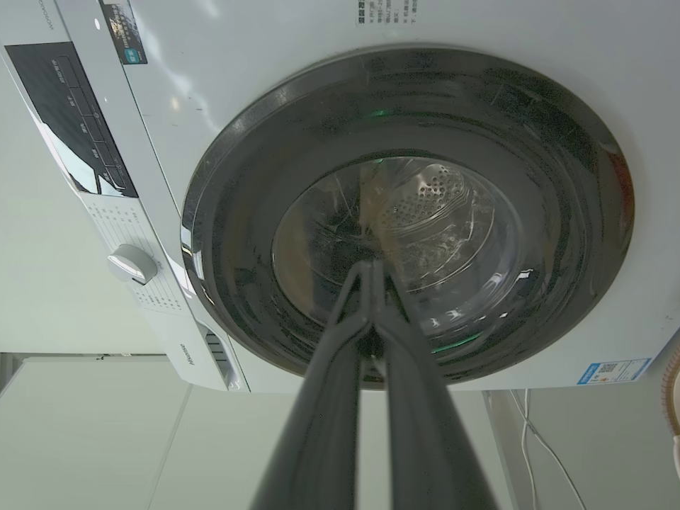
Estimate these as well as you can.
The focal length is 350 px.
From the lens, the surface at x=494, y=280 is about 46.6 cm away.
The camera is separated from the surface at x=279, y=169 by 33.0 cm.
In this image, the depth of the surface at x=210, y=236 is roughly 38.0 cm.
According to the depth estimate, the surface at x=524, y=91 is 26.7 cm from the camera.
